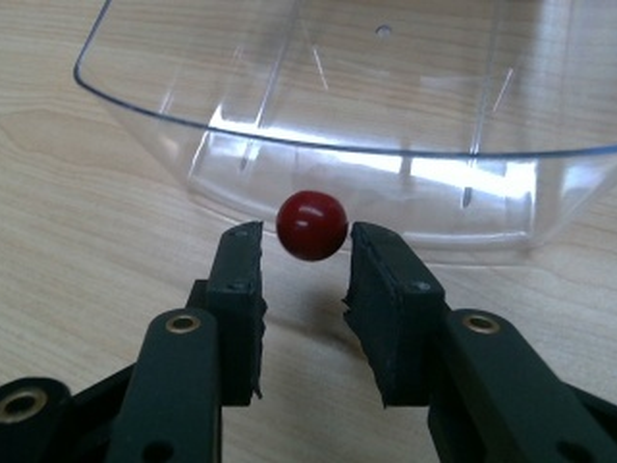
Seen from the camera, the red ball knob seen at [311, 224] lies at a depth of 0.085 m.
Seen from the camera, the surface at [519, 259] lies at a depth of 0.127 m.
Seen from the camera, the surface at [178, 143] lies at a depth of 0.163 m.
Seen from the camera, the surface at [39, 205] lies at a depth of 0.157 m.
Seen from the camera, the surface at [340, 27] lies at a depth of 0.182 m.
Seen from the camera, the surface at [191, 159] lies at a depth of 0.158 m.
